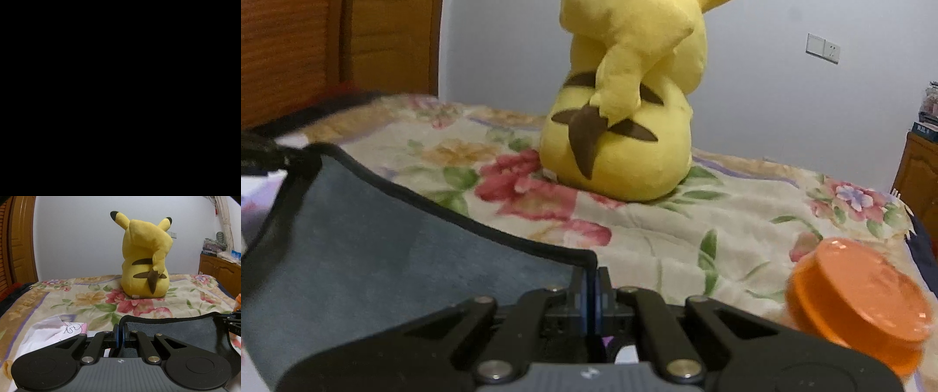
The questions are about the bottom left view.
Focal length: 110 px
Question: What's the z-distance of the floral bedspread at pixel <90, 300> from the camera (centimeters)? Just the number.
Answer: 48.8

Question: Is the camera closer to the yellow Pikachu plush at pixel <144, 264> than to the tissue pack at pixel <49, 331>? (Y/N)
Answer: N

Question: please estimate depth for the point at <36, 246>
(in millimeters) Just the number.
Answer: 1136

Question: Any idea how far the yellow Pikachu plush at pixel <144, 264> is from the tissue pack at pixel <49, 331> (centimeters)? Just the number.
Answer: 41.4

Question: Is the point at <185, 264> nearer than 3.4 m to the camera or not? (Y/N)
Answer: Y

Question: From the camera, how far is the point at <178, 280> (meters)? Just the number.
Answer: 0.699

